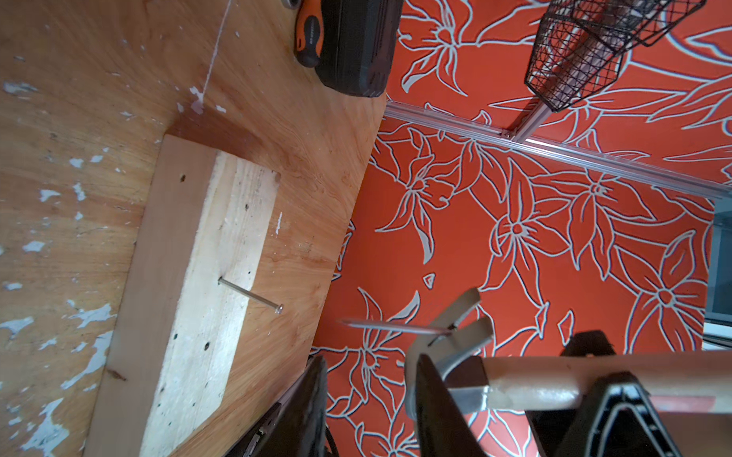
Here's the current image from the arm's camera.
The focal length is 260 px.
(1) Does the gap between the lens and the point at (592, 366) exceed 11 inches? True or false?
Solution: false
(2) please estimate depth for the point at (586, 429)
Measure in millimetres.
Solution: about 143 millimetres
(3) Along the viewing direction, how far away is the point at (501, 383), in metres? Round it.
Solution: about 0.15 metres
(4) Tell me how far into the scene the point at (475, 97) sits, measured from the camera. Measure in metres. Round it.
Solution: about 0.68 metres
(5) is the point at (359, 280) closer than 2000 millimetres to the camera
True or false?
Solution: true
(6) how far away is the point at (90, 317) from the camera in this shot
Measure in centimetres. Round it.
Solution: about 15 centimetres
